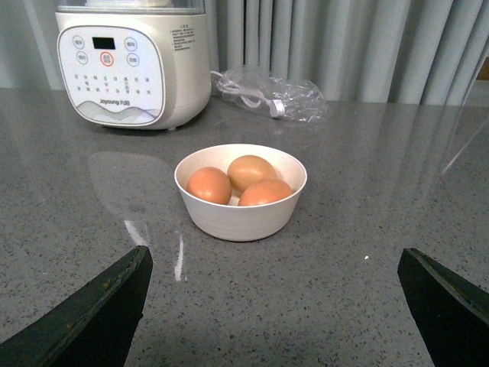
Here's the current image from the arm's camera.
lateral offset of the white rice cooker from the gripper fingers in cm? Digits only. Count right as positive. -> -15.7
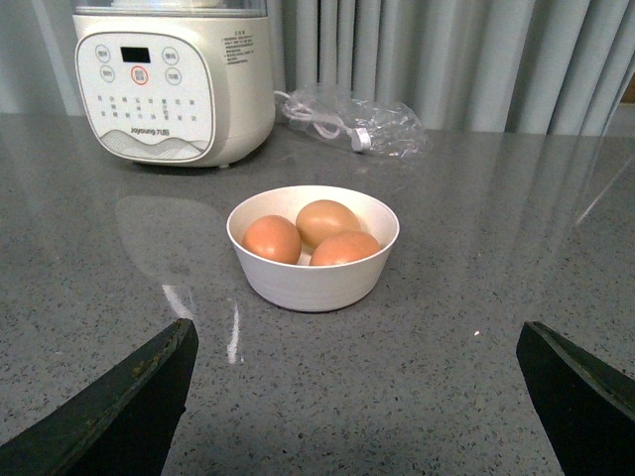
lateral offset of the white bowl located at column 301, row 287 from the gripper fingers in cm? Digits only. Use signs: + is right. -> -1.9
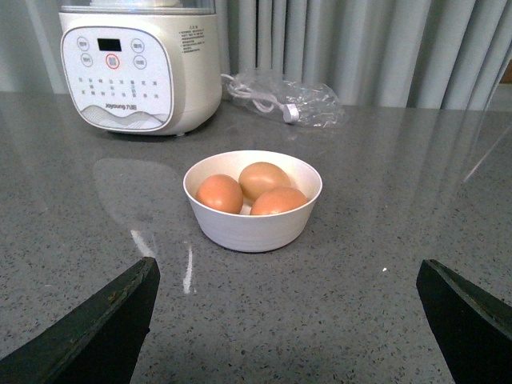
lateral offset of the white rice cooker from the gripper fingers in cm? Digits only. Count right as positive. -> -15.5
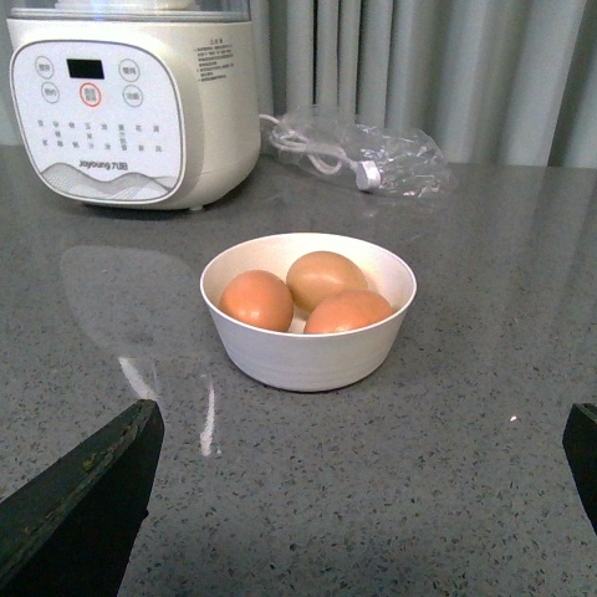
lateral offset of the white rice cooker from the gripper fingers in cm? Digits only. Count right as positive. -> -15.5
